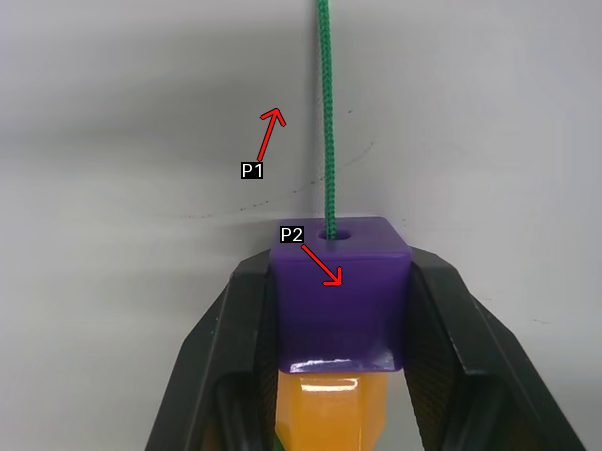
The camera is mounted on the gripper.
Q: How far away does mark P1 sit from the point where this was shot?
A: About 89 millimetres
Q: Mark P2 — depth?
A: About 76 millimetres
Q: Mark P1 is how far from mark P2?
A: About 44 millimetres
